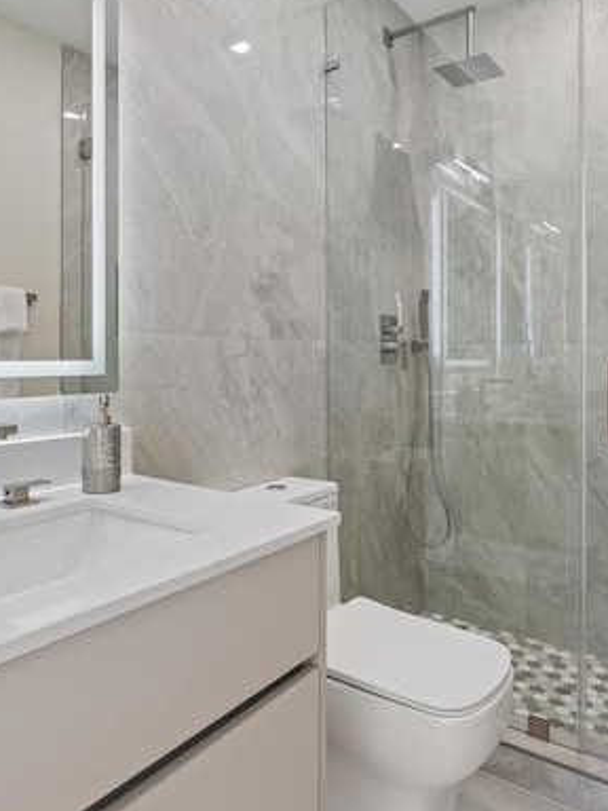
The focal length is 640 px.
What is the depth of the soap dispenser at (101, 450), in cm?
121.7
